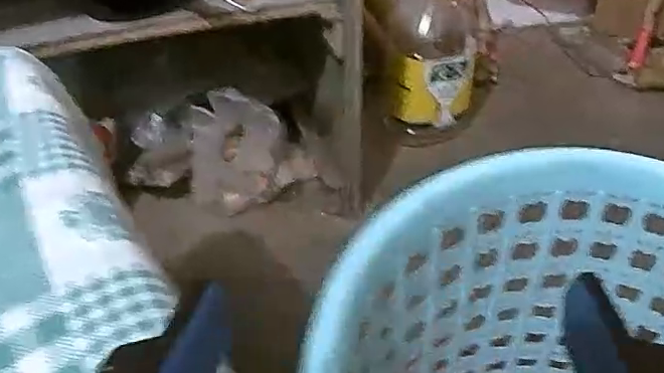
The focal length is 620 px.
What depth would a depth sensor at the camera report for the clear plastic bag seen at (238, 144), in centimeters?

roughly 92.8 cm

